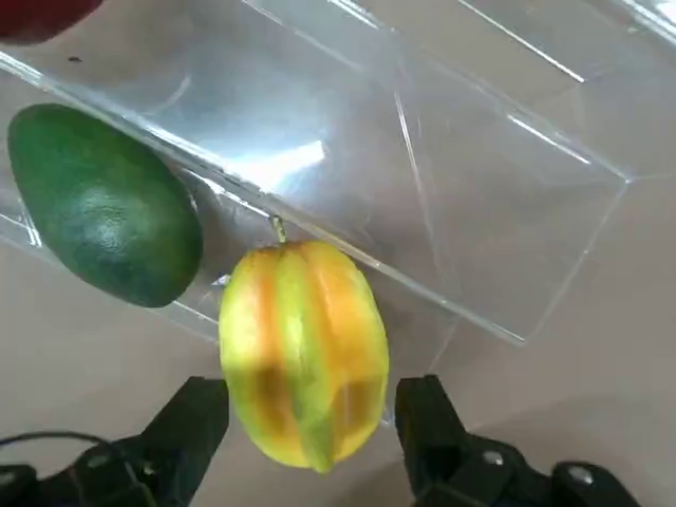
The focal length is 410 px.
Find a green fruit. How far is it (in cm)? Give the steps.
Position in the image: (104, 207)
Edges: (52, 251), (152, 151)
Span in pixels = √((152 - 52)² + (251 - 151)²) = 141 px
True span ≈ 5.5 cm
Distance = focal length · true span / span in pixels = 410 · 5.5 / 141 = 16.0 cm
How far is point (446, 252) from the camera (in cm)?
25.0
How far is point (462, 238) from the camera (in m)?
0.249
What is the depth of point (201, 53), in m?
0.223
